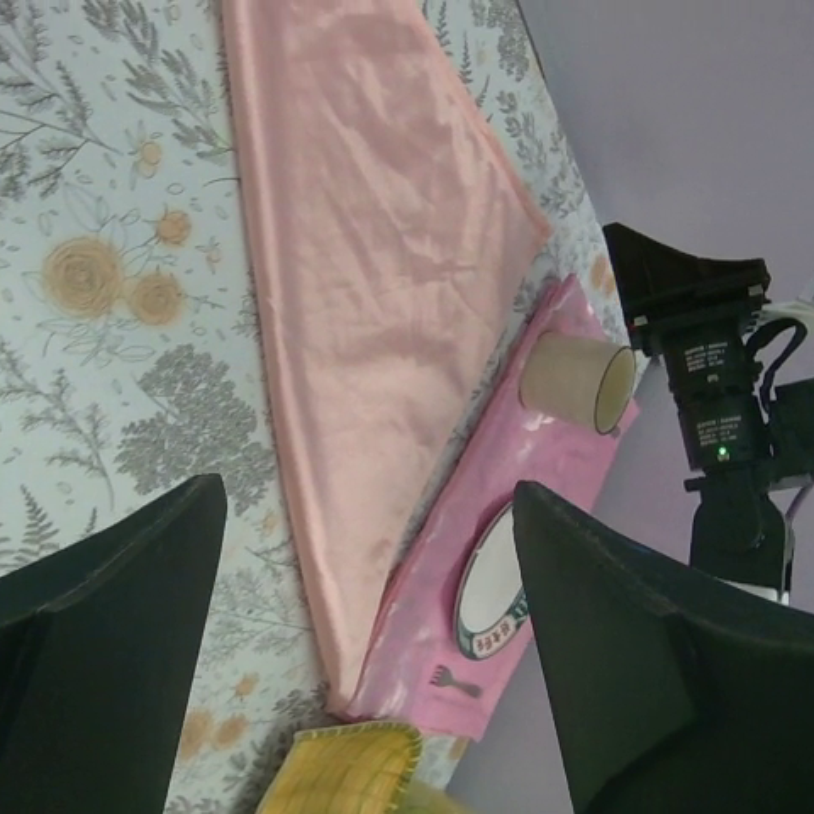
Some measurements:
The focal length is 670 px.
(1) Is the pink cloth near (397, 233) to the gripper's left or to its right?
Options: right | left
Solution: right
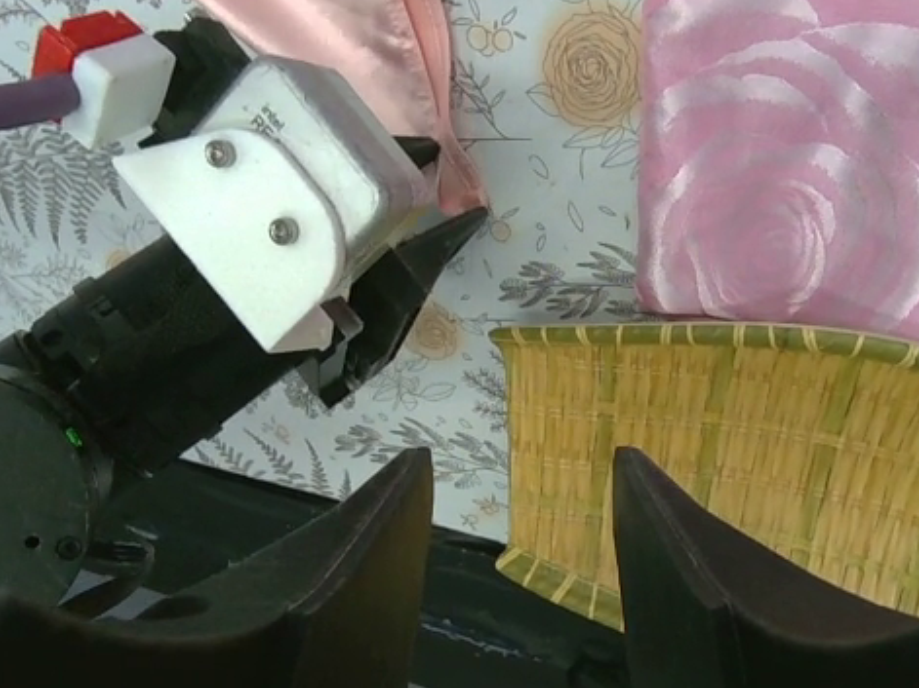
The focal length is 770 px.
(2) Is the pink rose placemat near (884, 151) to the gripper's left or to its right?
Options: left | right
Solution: right
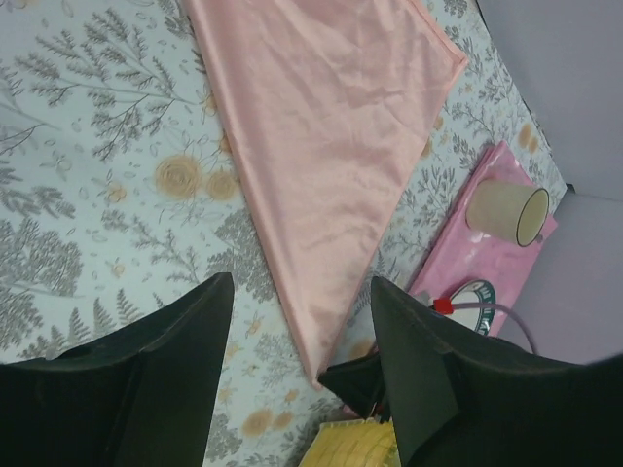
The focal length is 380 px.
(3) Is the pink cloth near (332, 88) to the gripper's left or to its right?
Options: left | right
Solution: right
